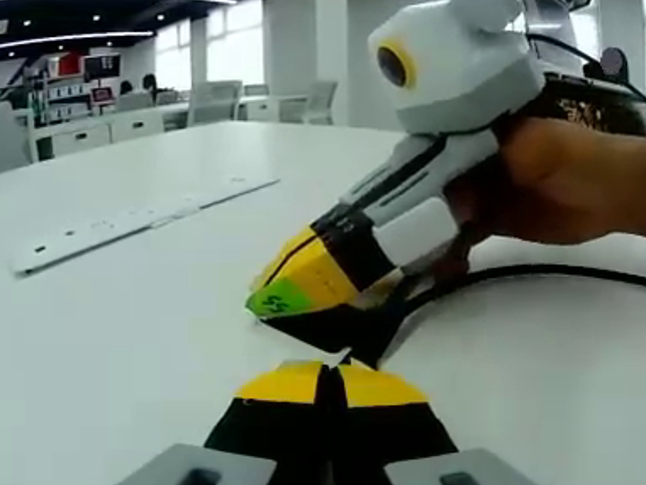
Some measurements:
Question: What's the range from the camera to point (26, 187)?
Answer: 16.0 inches

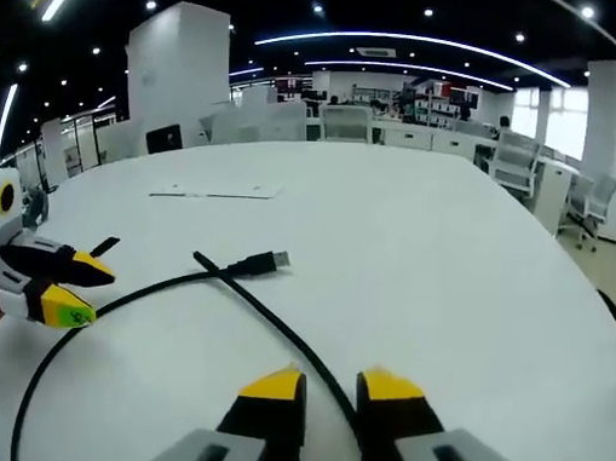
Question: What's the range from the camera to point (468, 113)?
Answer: 143.2 inches

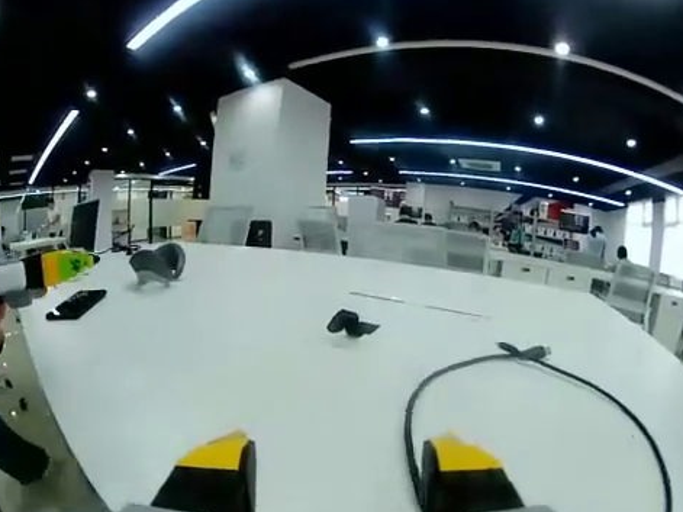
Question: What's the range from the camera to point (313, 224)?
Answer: 111.0 inches

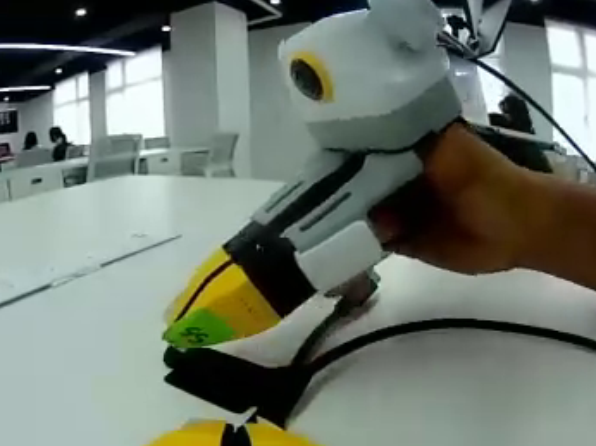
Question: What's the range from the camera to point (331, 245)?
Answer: 5.4 inches

